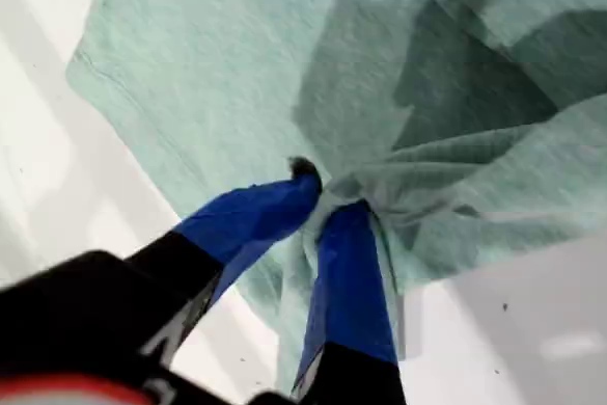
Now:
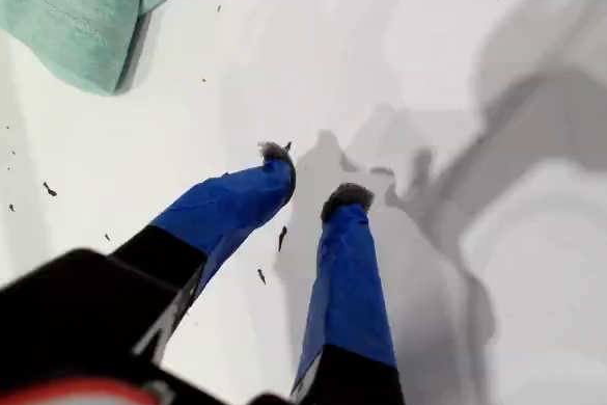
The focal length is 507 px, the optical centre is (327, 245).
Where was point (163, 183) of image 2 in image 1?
out of view
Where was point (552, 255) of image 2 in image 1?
out of view
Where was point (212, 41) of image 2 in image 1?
[505, 337]
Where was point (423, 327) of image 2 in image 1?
out of view
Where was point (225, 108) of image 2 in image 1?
[532, 393]
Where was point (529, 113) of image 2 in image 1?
out of view
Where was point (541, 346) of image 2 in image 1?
out of view
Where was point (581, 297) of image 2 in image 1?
out of view
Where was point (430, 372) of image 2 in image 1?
out of view
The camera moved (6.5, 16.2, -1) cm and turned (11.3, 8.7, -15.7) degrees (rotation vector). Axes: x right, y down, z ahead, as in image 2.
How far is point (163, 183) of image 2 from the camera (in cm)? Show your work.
Match in image 1: out of view, so can't triangulate
Depth ≈ 22.1 cm
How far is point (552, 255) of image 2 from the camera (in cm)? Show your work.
Match in image 1: out of view, so can't triangulate
Depth ≈ 14.9 cm
